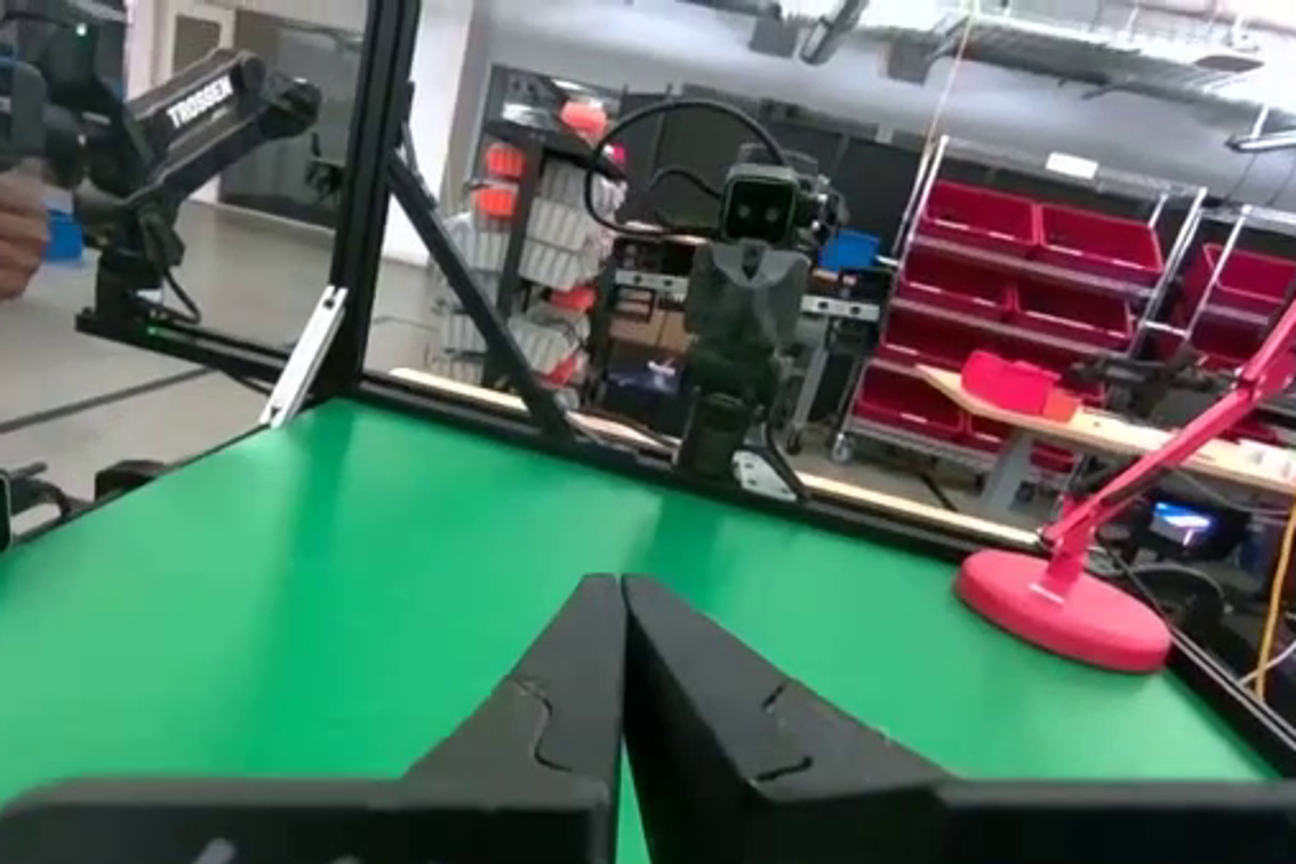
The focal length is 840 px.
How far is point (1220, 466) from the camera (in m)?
2.073
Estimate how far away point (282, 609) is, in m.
0.427
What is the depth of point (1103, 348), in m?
3.497
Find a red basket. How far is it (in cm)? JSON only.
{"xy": [982, 218], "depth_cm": 362.7}
